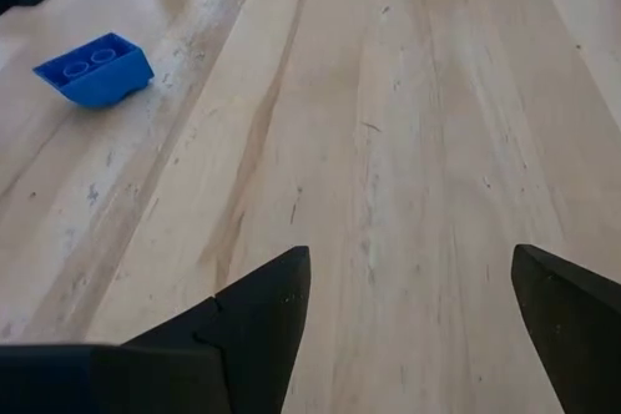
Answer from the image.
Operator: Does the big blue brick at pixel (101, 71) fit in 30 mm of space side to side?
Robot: No.
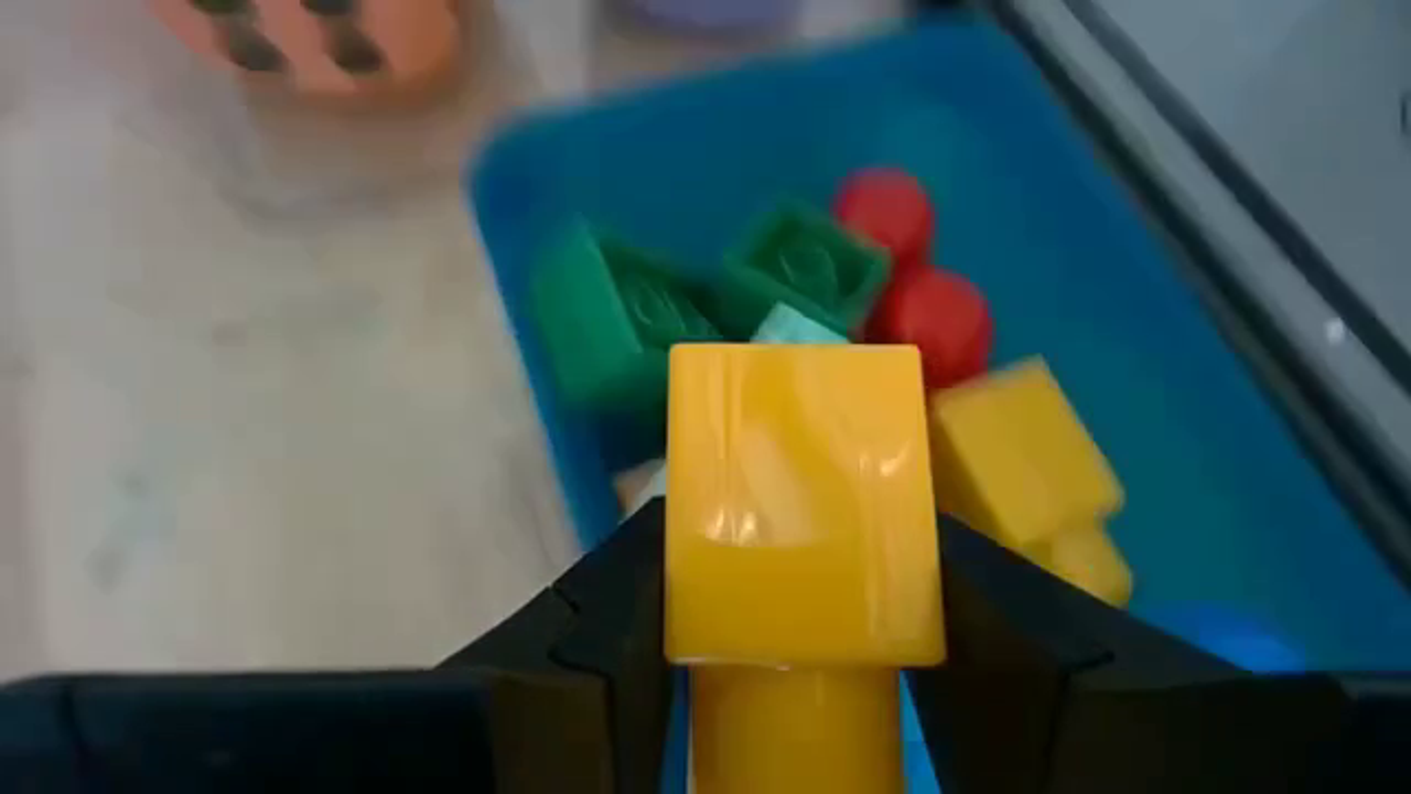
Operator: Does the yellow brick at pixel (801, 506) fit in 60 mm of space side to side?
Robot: Yes.
